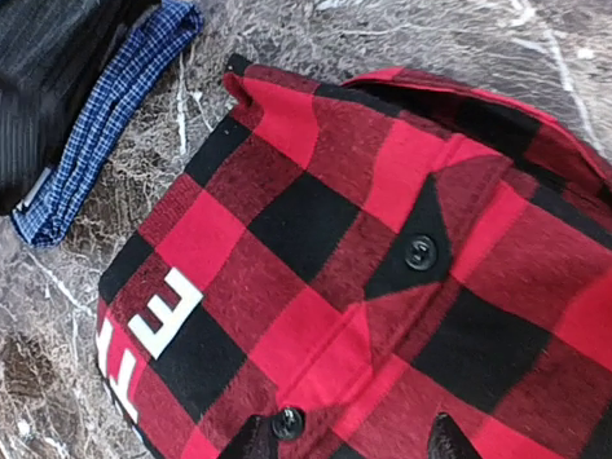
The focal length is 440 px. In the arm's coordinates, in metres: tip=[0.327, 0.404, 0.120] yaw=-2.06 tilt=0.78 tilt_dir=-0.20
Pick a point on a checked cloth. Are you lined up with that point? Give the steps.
Checked cloth: at (388, 250)
Going straight down, the gripper lands at: (395, 398)
Gap right in the picture ≈ -0.001 m
Gap up in the picture ≈ 0.056 m
Picture right, in the arm's axes = (cos(yaw), sin(yaw)) = (cos(-2.06), sin(-2.06)) = (-0.470, -0.883)
Picture up, in the arm's axes = (-sin(yaw), cos(yaw)) = (0.883, -0.470)
Move = gap right × picture right + gap up × picture up = -0.001 × (-0.470, -0.883) + 0.056 × (0.883, -0.470) = (0.050, -0.025) m
Target = tip + move = (0.327, 0.404) + (0.050, -0.025) = (0.377, 0.379) m
Distance to move = √(0.050² + (-0.025)²) = 0.056 m
Lined up (within 0.02 m)? 0.056 ≥ 0.02, so no
